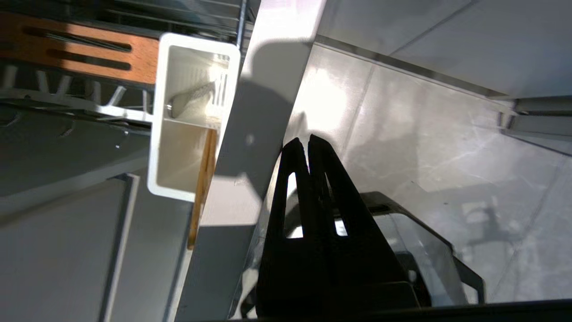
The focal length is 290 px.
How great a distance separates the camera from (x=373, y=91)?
845 mm

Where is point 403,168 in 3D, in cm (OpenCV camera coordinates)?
(36.1, 1.3, 88.2)

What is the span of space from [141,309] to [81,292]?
0.904 ft

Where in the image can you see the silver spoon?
[191, 96]

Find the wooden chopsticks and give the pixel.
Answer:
(203, 178)

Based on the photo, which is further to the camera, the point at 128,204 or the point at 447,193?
the point at 447,193

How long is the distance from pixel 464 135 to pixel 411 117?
0.147 metres

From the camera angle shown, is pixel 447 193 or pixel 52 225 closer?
pixel 52 225

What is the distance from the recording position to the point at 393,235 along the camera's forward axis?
649mm

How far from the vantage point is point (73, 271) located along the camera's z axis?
0.391 meters

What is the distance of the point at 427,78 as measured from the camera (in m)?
0.812

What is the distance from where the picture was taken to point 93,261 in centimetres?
42.5

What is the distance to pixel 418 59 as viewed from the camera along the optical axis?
0.666 m

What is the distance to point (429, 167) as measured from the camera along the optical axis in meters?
0.854

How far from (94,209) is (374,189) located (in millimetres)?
748

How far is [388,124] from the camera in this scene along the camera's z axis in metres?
0.859

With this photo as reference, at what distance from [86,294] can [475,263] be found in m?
0.972

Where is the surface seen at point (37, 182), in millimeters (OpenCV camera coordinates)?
(-261, 19, 304)

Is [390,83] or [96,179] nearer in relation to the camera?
[96,179]
